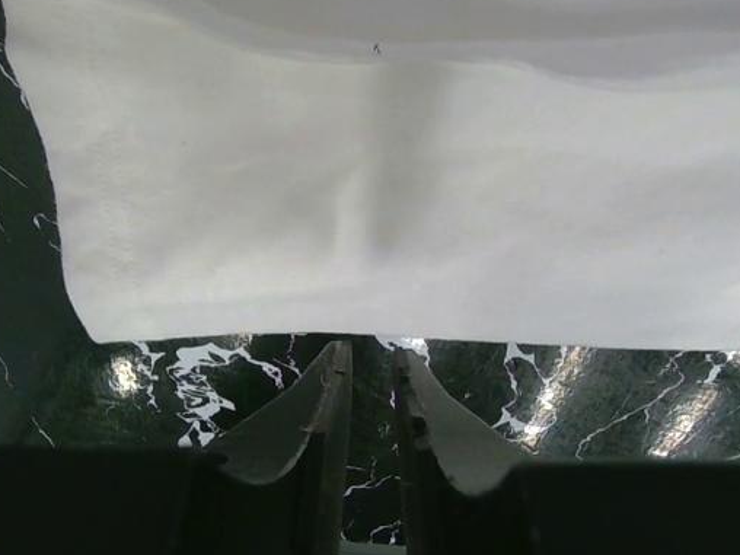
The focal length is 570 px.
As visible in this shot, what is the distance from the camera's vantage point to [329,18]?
0.143m

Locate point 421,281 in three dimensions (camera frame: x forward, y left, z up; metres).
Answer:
(0.190, -0.017, -0.001)

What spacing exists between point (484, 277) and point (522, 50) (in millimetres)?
72

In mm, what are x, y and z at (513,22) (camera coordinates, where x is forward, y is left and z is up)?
(138, -35, 62)

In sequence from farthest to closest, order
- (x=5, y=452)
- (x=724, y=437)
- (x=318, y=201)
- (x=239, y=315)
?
(x=724, y=437) > (x=239, y=315) > (x=318, y=201) > (x=5, y=452)

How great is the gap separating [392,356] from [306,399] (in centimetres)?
12.6

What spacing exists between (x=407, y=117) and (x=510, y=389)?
0.133m

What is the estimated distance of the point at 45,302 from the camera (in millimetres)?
215

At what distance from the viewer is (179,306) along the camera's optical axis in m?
0.191

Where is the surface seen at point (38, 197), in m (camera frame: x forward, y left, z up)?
(0.184, 0.107, 0.026)

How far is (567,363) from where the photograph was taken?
0.737 feet

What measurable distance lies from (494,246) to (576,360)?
77mm

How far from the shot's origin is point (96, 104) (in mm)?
150

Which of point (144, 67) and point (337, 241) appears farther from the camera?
point (337, 241)

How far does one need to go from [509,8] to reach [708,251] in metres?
0.097

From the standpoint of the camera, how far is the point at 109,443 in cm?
27.5

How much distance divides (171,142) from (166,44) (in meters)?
0.025

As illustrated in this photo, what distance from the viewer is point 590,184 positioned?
159mm

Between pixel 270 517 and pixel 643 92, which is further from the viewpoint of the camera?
pixel 643 92

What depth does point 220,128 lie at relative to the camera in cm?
15.2

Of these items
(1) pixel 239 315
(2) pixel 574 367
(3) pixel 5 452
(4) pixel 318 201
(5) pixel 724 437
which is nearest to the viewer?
(3) pixel 5 452

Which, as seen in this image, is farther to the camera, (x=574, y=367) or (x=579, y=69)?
(x=574, y=367)

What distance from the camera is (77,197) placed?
163mm
